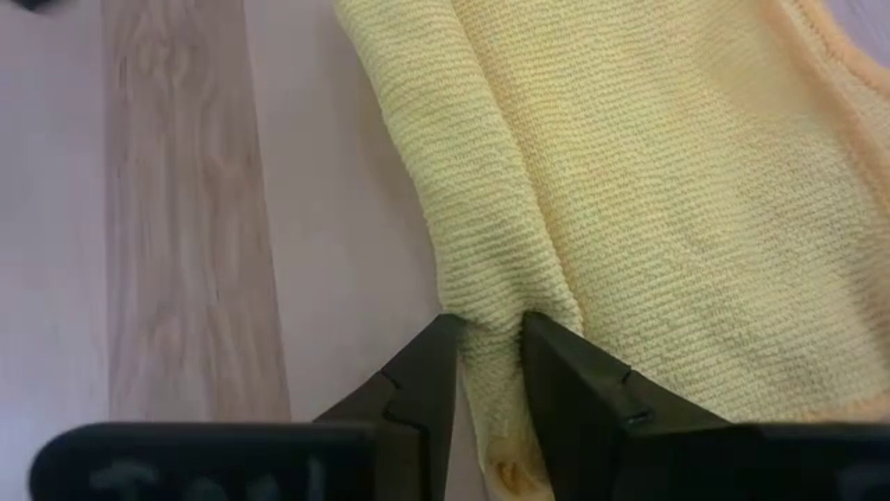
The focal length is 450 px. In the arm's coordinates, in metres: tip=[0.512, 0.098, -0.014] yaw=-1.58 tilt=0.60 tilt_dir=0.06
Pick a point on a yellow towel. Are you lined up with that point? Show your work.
Yellow towel: pixel (488, 299)
Going straight down, the gripper lands at: (490, 329)
Offset right in the image ≈ 0.000 m
Offset up in the image ≈ 0.005 m
Image right, in the arm's axes = (cos(yaw), sin(yaw)) = (cos(-1.58), sin(-1.58)) = (-0.009, -1.000)
Image up, in the arm's axes = (-sin(yaw), cos(yaw)) = (1.000, -0.009)
Move = offset right × image right + offset up × image up = 0.000 × (-0.009, -1.000) + 0.005 × (1.000, -0.009) = (0.005, 0.000) m
Goal = tip + move = (0.512, 0.098) + (0.005, 0.000) = (0.517, 0.098) m
Distance to move = √(0.005² + 0.000²) = 0.005 m
Lined up (within 0.02 m)? 0.005 < 0.02, so yes
